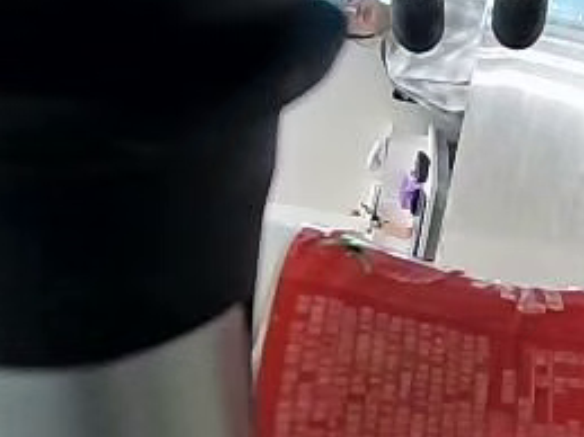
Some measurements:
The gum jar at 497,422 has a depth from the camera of 12.5 cm.
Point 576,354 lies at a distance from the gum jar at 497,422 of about 2.1 cm.
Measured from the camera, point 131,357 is 6.7 cm away.
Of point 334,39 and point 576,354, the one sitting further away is point 576,354.
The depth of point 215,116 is 5.6 cm.
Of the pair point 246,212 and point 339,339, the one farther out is point 339,339.
